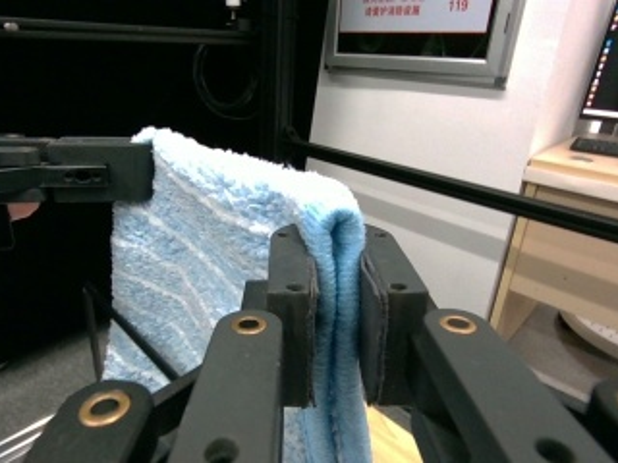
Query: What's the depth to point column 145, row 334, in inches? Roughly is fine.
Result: approx. 8 in
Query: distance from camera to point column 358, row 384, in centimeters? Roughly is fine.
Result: approx. 10 cm
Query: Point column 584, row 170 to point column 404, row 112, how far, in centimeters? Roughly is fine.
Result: approx. 53 cm
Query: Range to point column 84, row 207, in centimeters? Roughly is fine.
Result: approx. 126 cm
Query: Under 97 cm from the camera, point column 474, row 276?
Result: no
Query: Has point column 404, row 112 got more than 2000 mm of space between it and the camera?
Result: no
